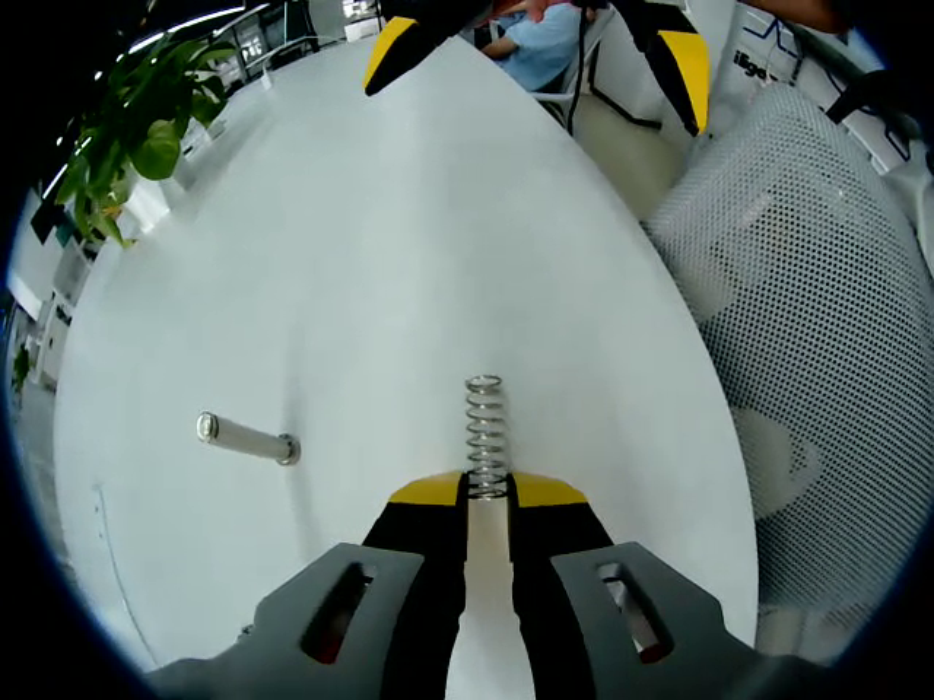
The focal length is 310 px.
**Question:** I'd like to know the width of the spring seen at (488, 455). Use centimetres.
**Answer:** Maybe 1.5 cm.

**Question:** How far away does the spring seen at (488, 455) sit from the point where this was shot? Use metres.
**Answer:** That's 0.120 m.

